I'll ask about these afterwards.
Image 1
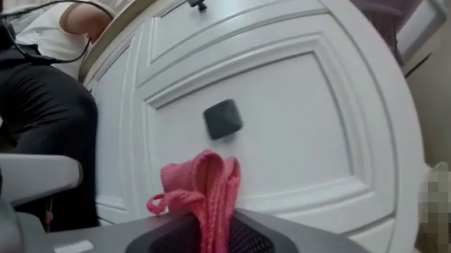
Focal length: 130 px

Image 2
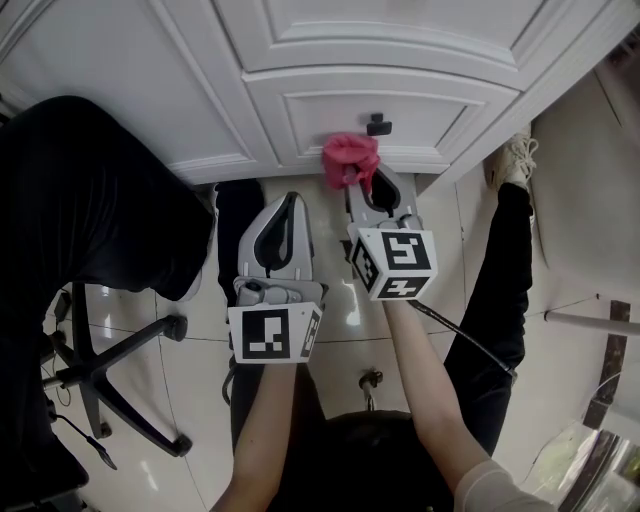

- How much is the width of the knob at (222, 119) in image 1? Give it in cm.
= 3.0
